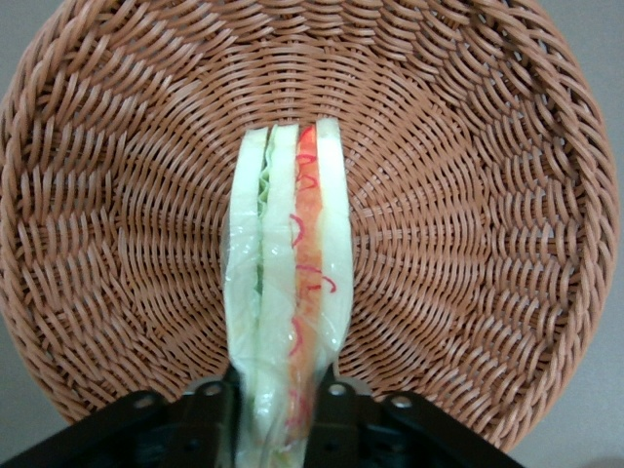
closer to camera (the sandwich vs the spot at pixel (x=509, y=397)) ... The sandwich.
